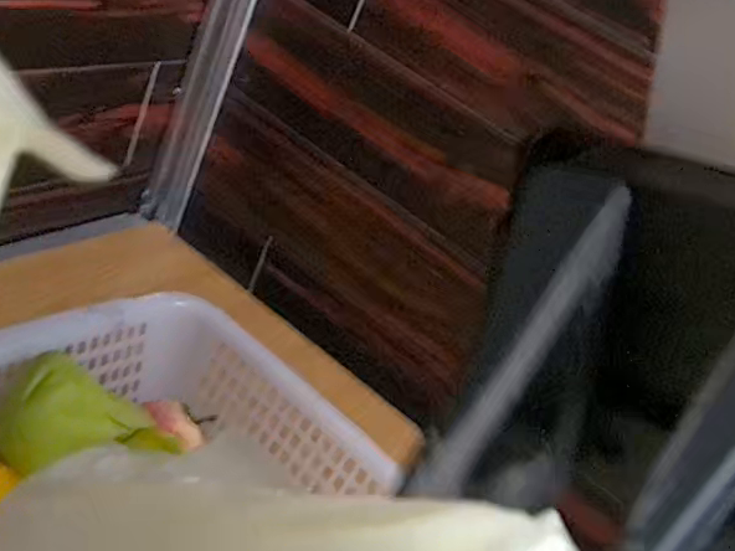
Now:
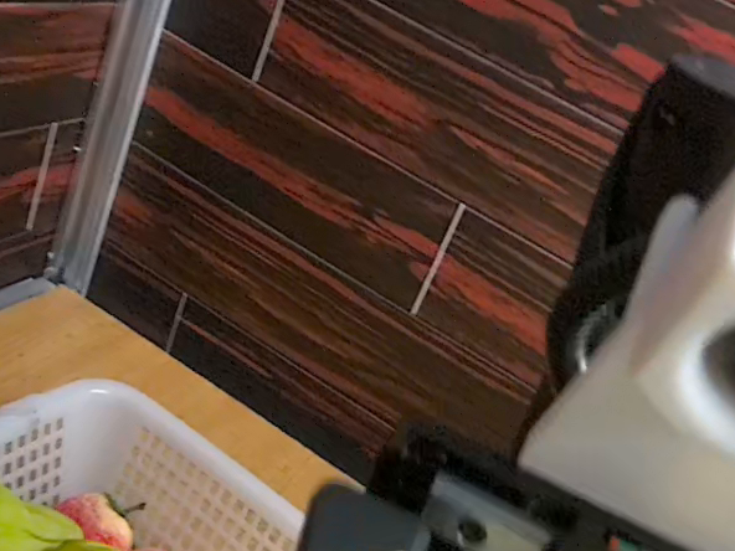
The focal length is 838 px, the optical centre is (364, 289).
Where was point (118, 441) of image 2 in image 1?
[196, 352]
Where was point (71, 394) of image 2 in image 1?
[155, 302]
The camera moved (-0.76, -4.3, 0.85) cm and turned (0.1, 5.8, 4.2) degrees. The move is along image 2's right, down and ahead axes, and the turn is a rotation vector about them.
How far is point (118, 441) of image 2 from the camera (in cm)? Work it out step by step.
Same point in image 1: (196, 352)
Lens distortion: small, but non-square pixels can throw off triangulation
Depth: about 58.3 cm
